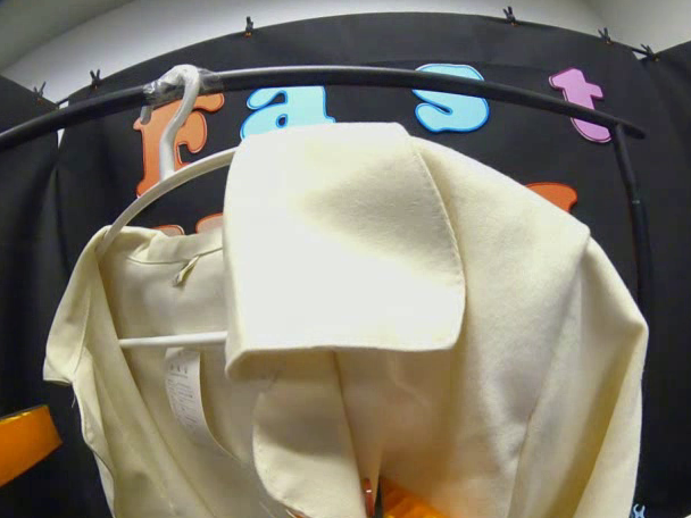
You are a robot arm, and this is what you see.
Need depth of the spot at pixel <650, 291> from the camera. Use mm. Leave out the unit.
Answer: 306
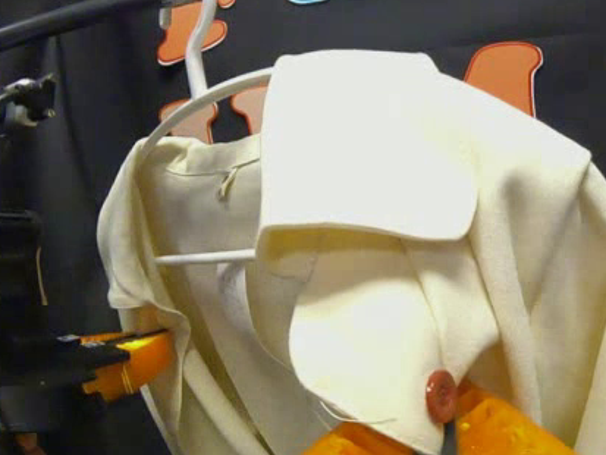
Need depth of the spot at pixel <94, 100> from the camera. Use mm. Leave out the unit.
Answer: 1154
